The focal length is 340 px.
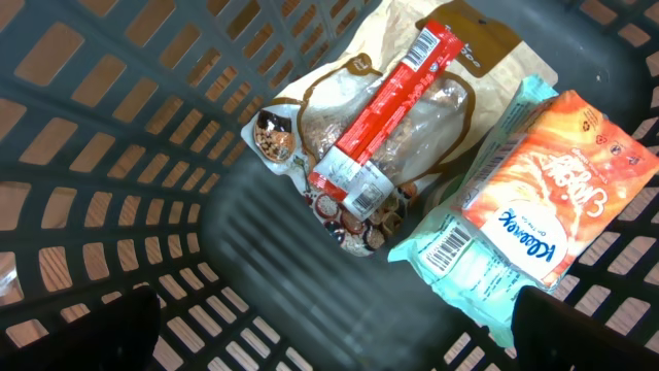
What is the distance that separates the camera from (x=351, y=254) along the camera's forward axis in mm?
287

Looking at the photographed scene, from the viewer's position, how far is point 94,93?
0.492ft

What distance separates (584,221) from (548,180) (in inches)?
0.91

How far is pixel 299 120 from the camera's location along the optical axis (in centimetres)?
27.6

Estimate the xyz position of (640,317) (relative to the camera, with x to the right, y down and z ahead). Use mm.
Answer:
(142, 60, 152)

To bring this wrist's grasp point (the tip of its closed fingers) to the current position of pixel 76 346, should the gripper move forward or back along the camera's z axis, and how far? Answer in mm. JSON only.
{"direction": "back", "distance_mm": 28}

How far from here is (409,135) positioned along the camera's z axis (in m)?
0.265

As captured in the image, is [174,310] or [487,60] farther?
[487,60]

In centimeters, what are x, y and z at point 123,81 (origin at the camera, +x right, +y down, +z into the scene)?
(-9.9, -5.0, 15.8)

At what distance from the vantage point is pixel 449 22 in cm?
27.2

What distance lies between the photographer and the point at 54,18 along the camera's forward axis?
4.72 inches

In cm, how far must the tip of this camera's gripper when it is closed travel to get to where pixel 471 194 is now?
9.8

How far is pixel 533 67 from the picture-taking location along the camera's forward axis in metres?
0.272

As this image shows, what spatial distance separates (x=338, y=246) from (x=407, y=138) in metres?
0.107

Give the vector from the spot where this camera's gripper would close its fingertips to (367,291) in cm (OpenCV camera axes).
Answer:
(3.2, 5.5, 18.9)

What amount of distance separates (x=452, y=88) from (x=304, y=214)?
160mm

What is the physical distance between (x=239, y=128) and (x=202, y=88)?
63mm

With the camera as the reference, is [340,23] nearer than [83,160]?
No

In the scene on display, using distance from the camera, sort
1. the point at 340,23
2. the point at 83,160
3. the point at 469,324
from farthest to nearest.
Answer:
the point at 340,23 → the point at 469,324 → the point at 83,160

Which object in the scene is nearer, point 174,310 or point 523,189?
point 523,189

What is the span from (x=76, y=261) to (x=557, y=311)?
21.6cm

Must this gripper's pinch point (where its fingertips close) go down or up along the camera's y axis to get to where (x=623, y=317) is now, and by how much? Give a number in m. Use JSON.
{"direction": "down", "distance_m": 0.029}

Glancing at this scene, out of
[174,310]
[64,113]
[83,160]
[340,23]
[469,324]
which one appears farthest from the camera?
[340,23]

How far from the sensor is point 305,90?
0.911ft

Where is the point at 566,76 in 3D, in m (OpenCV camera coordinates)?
(0.197, -0.091, 0.276)

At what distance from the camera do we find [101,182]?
18.7 cm

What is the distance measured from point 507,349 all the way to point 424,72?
201 millimetres
